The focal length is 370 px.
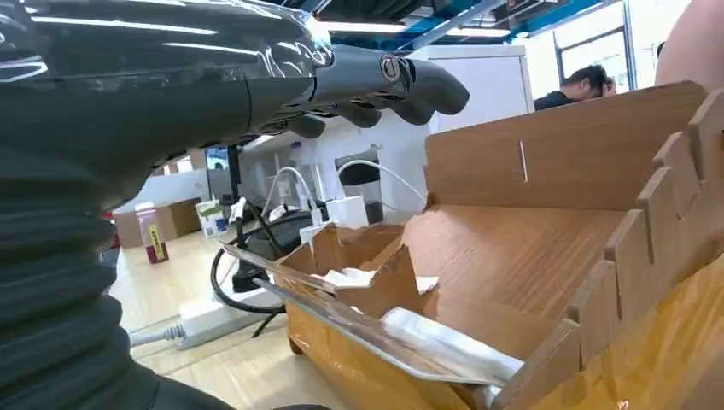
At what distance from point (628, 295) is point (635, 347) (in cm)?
1.7

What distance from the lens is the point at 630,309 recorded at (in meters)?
0.12

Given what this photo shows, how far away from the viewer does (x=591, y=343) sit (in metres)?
0.11

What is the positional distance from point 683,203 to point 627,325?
0.177ft

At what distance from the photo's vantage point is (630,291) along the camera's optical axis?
0.388ft

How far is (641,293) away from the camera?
12.2 cm

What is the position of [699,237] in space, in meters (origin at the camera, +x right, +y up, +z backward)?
(0.132, -0.012, -0.144)

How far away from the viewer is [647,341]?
123 millimetres

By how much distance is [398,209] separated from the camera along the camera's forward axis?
2.443 feet

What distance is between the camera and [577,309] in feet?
0.33

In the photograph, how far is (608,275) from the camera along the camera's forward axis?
110 mm

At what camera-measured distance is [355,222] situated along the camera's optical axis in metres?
0.43

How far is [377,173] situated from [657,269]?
0.59 m

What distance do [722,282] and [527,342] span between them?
0.08 meters

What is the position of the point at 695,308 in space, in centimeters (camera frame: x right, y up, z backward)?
(12.5, -3.8, -13.7)

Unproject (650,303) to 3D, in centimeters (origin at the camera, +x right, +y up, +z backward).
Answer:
(10.0, -3.3, -12.7)
